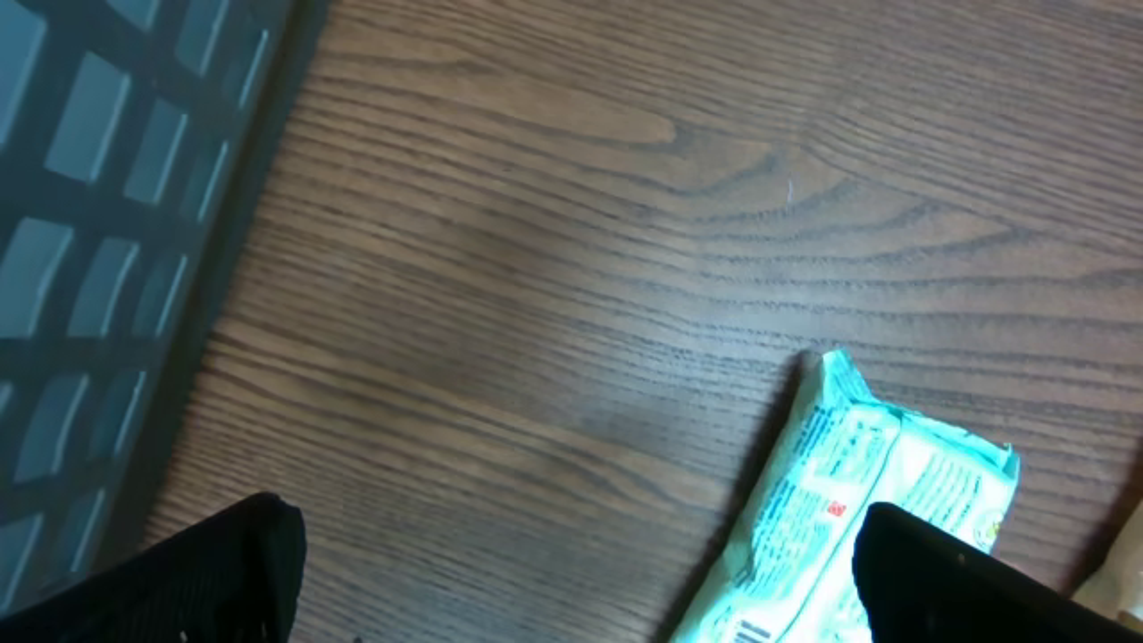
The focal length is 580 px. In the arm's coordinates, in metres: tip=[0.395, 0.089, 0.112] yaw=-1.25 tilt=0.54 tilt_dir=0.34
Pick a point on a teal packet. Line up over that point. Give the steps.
Teal packet: at (863, 454)
Spot straight below the gripper: (575, 441)
Gap right in the image ~ 0.091 m
Gap up in the image ~ 0.000 m
Image right, in the arm's axes = (cos(yaw), sin(yaw)) = (cos(-1.25), sin(-1.25)) = (0.315, -0.949)
Image up, in the arm's axes = (-sin(yaw), cos(yaw)) = (0.949, 0.315)
Move = gap right * image right + gap up * image up = 0.091 * (0.315, -0.949) + 0.000 * (0.949, 0.315) = (0.029, -0.086) m
Target = tip + move = (0.395, 0.089) + (0.029, -0.086) = (0.424, 0.003) m
Length of the move = sqrt(0.029**2 + (-0.086)**2) = 0.091 m
Lined up before the move (within 0.02 m)? 0.091 >= 0.02, so no
